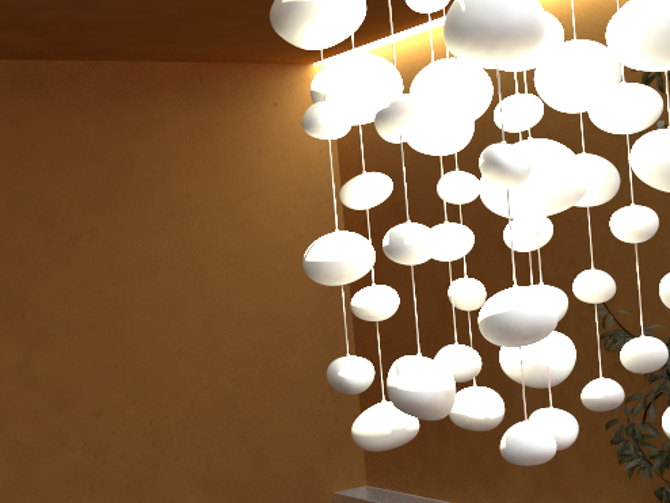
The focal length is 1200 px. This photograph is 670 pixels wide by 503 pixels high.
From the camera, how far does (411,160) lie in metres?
6.77

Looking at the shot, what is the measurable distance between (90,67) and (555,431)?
17.2 feet

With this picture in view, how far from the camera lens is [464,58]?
163 centimetres

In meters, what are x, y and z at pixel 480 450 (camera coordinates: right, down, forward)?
(0.78, 1.07, 6.41)

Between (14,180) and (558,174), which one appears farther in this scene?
(14,180)

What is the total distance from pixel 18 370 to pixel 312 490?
1.95 metres

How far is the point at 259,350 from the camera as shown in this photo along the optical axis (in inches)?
277

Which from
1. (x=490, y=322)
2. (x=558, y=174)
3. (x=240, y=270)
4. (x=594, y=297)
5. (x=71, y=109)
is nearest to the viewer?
(x=490, y=322)

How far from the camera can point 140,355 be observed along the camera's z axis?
6.64 metres

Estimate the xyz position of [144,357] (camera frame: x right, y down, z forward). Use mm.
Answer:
(-1058, 588, 6649)

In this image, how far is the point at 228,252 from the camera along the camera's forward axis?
274 inches

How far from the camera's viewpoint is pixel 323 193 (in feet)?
24.1

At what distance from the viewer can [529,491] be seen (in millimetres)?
6099

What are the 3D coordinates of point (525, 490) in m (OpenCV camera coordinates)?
(0.98, 1.23, 6.12)

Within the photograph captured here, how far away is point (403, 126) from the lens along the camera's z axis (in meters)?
1.71

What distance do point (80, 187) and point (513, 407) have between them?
2.59m

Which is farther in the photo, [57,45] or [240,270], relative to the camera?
[240,270]

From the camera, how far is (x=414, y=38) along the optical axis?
21.9ft

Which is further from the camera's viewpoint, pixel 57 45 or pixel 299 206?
pixel 299 206

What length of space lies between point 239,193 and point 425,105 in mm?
5184

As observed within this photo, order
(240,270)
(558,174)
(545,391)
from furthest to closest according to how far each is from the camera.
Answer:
(240,270)
(545,391)
(558,174)

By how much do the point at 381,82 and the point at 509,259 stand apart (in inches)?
165

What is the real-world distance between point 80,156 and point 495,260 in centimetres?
229
